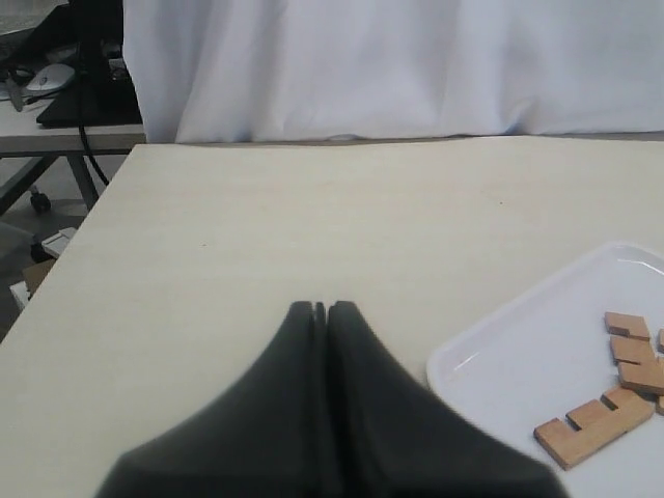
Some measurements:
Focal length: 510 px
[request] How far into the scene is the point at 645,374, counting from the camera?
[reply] 32.7cm
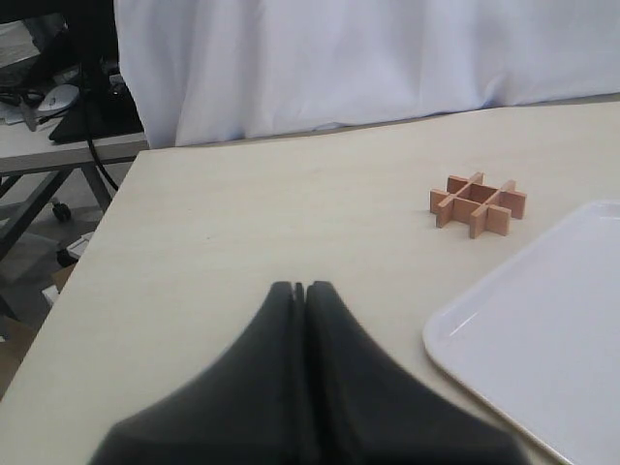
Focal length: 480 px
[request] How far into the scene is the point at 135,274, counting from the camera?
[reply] 43.3cm
